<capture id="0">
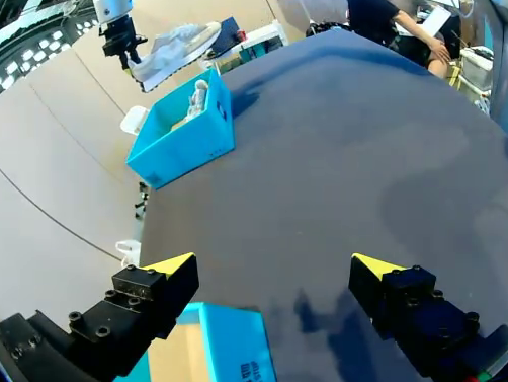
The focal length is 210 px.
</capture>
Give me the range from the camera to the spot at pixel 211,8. 1663 mm
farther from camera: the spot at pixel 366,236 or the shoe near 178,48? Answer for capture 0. the shoe near 178,48
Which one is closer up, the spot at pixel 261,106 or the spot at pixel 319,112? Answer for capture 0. the spot at pixel 319,112
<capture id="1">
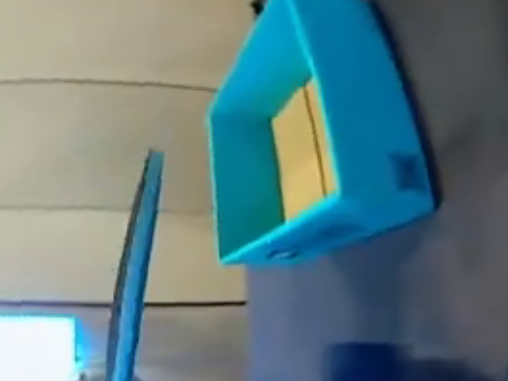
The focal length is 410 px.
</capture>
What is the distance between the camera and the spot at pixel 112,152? 2263 mm
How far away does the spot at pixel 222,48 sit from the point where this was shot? 2572 mm
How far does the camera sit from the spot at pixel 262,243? 532 mm
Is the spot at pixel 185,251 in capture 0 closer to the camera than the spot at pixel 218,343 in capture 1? yes
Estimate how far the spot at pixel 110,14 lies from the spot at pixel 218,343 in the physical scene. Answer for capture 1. 2051 mm
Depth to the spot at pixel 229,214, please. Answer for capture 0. 452 mm
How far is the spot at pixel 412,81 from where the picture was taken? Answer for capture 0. 415 mm
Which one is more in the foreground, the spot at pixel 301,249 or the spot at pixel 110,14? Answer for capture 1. the spot at pixel 301,249
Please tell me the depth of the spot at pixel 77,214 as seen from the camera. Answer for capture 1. 2100 mm
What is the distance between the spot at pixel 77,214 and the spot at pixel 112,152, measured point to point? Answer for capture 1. 421 mm
